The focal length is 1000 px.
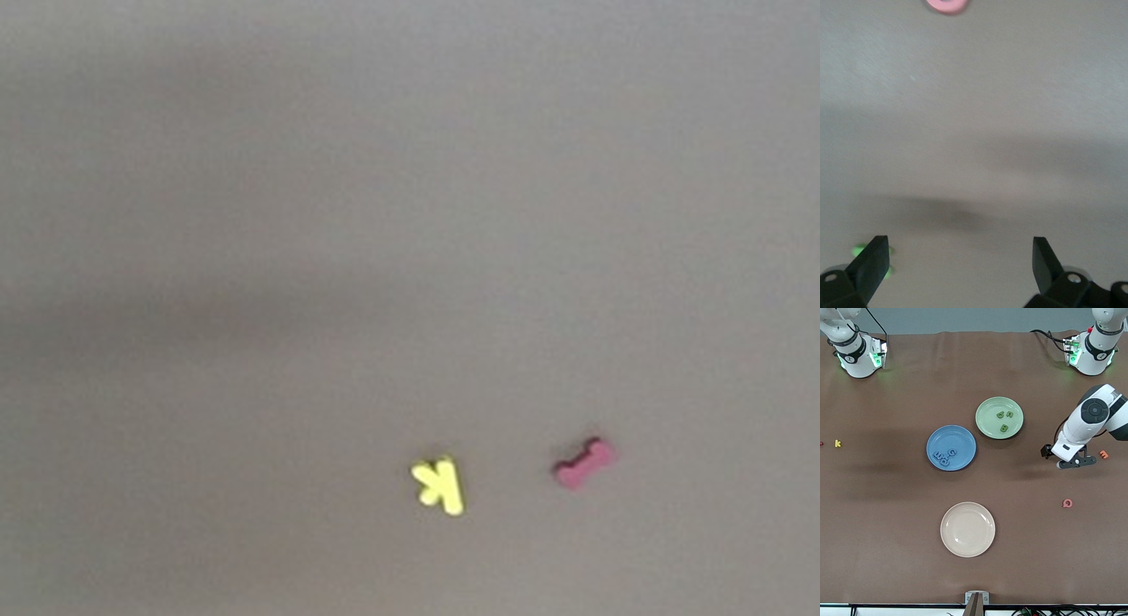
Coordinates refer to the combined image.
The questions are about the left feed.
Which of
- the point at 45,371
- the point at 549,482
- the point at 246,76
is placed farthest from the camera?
the point at 549,482

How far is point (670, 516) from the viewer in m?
0.574

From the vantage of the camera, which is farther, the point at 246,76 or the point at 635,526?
the point at 635,526

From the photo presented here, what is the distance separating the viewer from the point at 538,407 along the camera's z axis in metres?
0.545

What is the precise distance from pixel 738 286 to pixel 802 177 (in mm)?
65

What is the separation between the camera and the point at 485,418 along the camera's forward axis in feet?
1.785

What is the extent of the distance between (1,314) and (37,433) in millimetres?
67

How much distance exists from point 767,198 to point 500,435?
189 millimetres

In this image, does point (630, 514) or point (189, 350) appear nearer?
point (189, 350)

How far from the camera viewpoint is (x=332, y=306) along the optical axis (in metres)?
0.517

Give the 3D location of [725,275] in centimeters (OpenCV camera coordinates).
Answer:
(16.8, -1.7, 52.7)

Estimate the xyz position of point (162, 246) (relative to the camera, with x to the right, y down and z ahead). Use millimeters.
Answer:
(-123, -30, 500)

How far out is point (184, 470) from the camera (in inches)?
21.31

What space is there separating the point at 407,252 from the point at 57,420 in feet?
0.665

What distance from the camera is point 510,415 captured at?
545 millimetres

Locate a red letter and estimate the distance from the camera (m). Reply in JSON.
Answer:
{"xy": [582, 462], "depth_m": 0.553}

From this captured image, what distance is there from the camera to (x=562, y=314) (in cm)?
52.8

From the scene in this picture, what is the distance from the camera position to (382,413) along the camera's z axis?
53.9 centimetres
